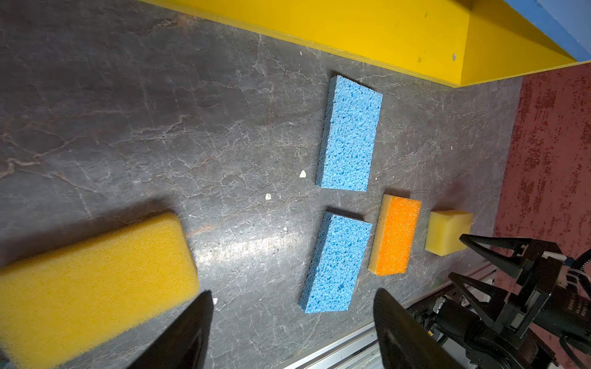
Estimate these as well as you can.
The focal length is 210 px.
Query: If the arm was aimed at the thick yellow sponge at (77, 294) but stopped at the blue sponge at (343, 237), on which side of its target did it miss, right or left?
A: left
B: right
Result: B
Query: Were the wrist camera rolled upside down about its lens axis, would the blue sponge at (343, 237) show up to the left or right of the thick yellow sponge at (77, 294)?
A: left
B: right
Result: A
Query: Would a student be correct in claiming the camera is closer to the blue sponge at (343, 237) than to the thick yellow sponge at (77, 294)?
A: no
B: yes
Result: A
